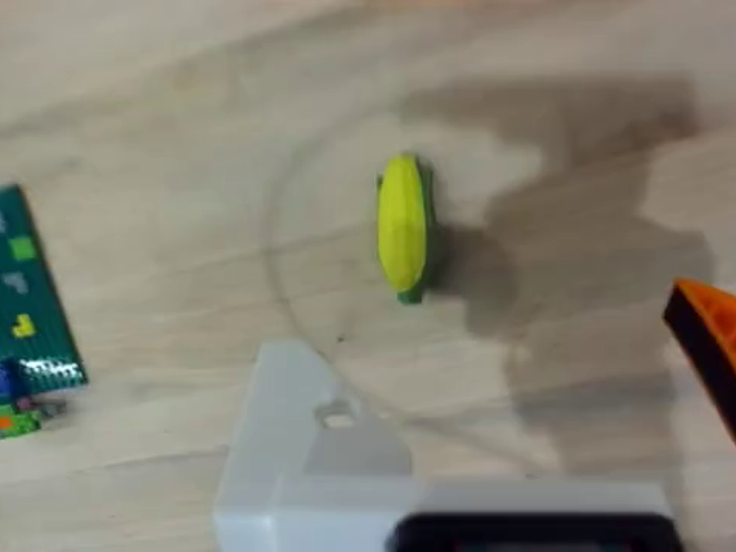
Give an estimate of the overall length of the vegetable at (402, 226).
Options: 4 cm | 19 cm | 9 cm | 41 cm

9 cm

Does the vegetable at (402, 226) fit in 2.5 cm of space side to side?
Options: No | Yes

No

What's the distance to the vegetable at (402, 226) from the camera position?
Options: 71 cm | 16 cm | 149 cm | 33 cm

33 cm

